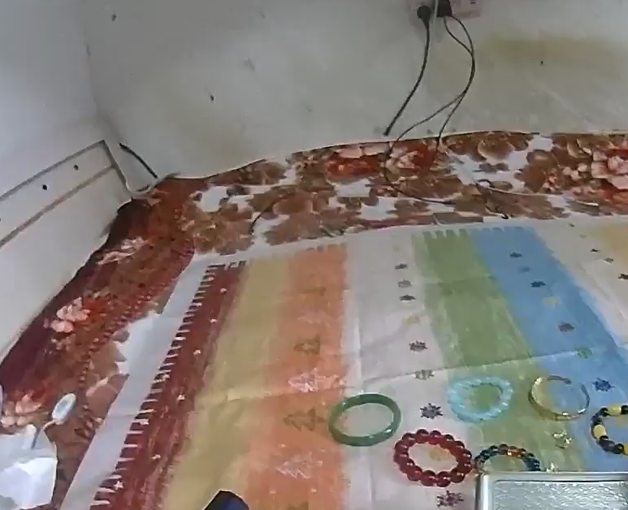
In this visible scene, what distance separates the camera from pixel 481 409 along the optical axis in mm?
466

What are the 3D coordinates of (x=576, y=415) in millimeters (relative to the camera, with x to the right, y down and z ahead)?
(257, 155, 424)

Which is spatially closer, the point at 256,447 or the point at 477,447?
the point at 477,447

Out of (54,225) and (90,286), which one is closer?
(90,286)

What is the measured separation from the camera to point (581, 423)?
1.358 ft

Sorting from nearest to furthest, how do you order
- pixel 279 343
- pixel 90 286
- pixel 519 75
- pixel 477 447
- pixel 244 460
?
pixel 477 447 < pixel 244 460 < pixel 279 343 < pixel 90 286 < pixel 519 75

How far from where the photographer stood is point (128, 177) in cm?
140.9

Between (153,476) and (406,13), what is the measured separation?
3.860ft

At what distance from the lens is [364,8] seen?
1195 millimetres

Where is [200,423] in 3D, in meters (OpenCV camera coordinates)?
(-0.135, 0.180, 0.531)

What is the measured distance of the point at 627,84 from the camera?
1.137 m

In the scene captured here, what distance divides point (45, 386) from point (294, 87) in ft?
3.150

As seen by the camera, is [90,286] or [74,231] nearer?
[90,286]

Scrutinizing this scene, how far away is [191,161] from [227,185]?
8.99 inches

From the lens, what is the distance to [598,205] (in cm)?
94.1

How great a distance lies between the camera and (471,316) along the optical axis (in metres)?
0.627

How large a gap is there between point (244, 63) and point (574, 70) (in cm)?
87.8

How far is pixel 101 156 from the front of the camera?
4.348ft

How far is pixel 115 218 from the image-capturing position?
1.267 m

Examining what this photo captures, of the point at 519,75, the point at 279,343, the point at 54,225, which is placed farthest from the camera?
the point at 519,75

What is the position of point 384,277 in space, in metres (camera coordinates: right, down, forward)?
(0.110, 0.035, 0.772)

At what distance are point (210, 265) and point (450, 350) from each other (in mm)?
534

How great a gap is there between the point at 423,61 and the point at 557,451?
1084 mm
